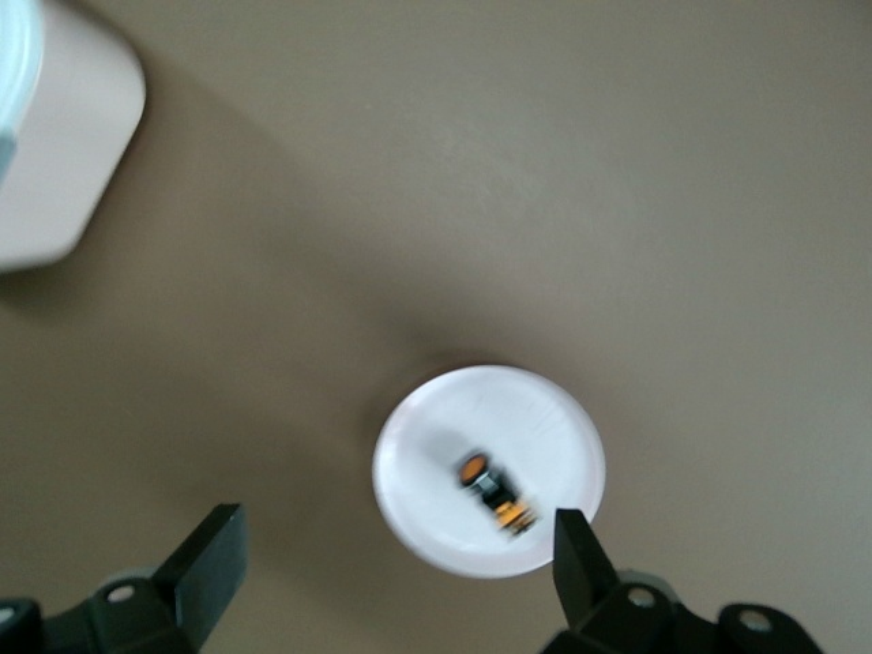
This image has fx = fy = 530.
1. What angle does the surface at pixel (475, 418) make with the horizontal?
Approx. 2 deg.
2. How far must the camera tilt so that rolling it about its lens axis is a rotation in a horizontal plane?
Approx. 11 deg.
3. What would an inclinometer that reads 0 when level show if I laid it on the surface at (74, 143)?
Approx. 78 deg.
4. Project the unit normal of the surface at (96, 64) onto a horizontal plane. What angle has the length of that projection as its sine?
Approx. 78 deg.
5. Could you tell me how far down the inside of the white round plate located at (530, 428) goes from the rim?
Approx. 1.4 cm.
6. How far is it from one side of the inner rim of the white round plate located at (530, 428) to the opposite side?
Approx. 17.6 cm.
